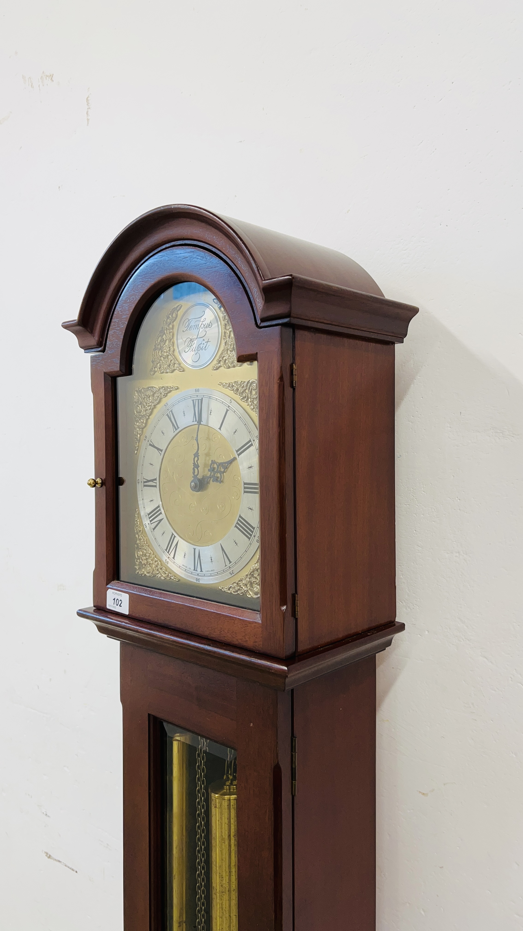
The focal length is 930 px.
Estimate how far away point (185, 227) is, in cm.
105.1
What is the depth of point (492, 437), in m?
1.086
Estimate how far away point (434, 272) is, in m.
1.128
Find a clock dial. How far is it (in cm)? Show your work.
Position in the image: (189, 454)
Edges: (183, 281), (197, 597)
Size in pixels = sqrt((197 - 183)^2 + (597 - 281)^2) = 316 px
Real size ≈ 37.0 cm
Distance from the camera = focal length * real size / size in pixels = 930 * 37.0 / 316 = 108.9 cm
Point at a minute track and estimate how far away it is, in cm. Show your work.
Position in the image: (214, 491)
Edges: (197, 390), (205, 584)
Size in pixels = sqrt((205 - 197)^2 + (584 - 390)^2) = 194 px
Real size ≈ 22.4 cm
Distance from the camera = focal length * real size / size in pixels = 930 * 22.4 / 194 = 107.4 cm
